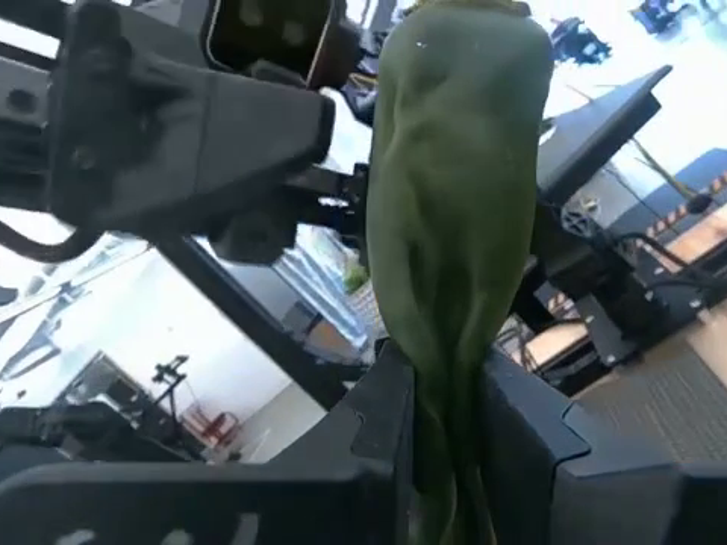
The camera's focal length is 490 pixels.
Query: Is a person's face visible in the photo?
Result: No, a person's face is not visible in the photo.
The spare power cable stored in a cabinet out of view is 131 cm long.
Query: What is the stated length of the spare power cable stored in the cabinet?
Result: The spare power cable is stated to be 131 cm long.
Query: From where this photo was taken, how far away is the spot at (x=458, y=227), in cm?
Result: about 9.1 cm
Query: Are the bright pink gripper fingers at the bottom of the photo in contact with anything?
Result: Yes, but the fingers are black, not pink.
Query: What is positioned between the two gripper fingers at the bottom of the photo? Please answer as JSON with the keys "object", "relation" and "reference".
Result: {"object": "green wrinkled item", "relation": "between", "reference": "gripper fingers"}
